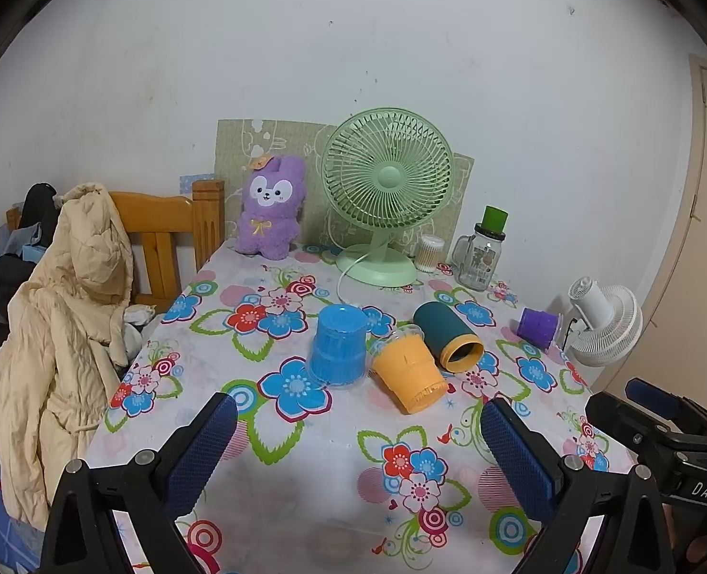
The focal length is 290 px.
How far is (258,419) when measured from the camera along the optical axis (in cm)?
26.9

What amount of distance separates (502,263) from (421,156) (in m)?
0.484

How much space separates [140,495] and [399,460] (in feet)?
0.850

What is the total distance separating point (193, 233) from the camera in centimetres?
61.7

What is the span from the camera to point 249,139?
571mm

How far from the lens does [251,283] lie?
1.645 feet

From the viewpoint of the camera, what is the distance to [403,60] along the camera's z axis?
50.1 cm

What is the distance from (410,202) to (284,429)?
0.379 meters

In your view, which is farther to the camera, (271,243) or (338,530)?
(271,243)

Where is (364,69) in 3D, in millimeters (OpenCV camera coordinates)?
(23, -477, 512)

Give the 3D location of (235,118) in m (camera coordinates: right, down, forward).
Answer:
(-0.261, -0.384, 0.541)

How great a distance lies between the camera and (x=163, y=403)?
0.254 meters

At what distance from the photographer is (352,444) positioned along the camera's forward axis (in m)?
0.262

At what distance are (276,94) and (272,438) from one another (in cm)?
63.9

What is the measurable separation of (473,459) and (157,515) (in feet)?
1.009

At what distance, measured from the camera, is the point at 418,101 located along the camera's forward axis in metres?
0.553

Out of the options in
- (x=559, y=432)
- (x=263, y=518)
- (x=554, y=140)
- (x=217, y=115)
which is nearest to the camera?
(x=263, y=518)

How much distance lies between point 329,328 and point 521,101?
719 mm

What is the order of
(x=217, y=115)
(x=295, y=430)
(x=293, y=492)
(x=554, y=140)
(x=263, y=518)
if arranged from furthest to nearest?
(x=554, y=140), (x=217, y=115), (x=295, y=430), (x=293, y=492), (x=263, y=518)

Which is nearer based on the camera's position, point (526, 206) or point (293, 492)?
point (293, 492)

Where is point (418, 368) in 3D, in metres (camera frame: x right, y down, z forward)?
(0.069, 0.085, 0.296)

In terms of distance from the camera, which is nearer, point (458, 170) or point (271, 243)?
point (271, 243)

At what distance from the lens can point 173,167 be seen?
0.571 m
